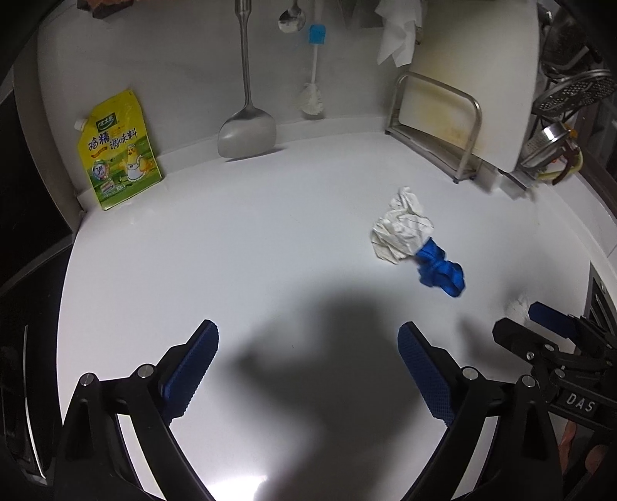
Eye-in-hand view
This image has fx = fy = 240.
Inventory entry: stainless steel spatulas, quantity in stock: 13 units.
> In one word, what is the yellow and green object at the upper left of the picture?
Pouch
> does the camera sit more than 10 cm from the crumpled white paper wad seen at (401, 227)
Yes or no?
Yes
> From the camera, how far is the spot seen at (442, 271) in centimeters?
About 19.5 cm.
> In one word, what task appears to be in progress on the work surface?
Cleaning
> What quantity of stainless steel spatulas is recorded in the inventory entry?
The inventory entry records 13 units.
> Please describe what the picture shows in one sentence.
A robotic gripper is positioned over a white kitchen counter that holds crumpled white and blue pieces of material, a yellow-green seasoning pouch, and utensils and a metal rack along the back.
